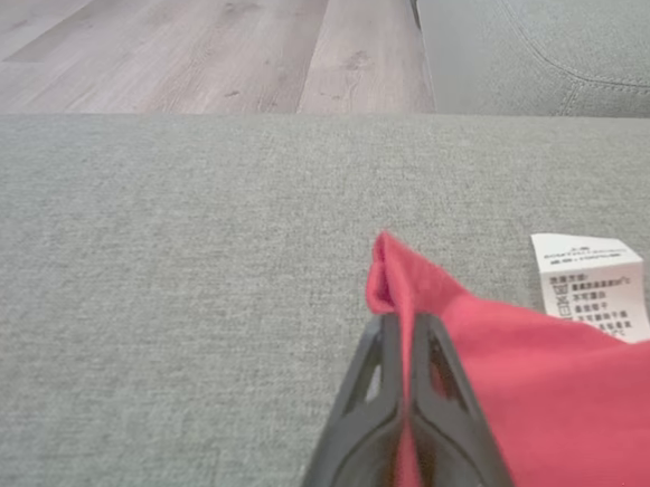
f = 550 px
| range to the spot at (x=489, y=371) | 0.110 m |
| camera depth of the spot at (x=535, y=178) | 0.198 m |
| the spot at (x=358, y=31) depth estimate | 1.540 m |
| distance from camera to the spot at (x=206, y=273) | 0.161 m |
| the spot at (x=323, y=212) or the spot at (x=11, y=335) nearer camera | the spot at (x=11, y=335) |
